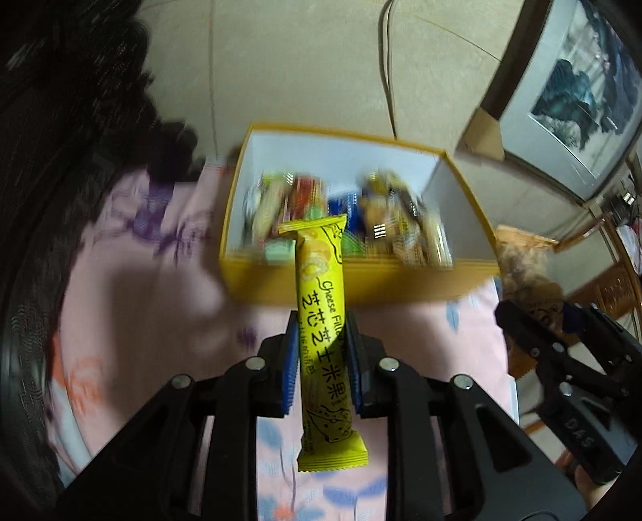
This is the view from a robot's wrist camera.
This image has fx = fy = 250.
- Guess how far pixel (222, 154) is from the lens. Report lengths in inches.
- 17.1 in
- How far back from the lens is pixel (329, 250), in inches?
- 4.6 in
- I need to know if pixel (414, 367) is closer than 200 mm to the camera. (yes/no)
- no
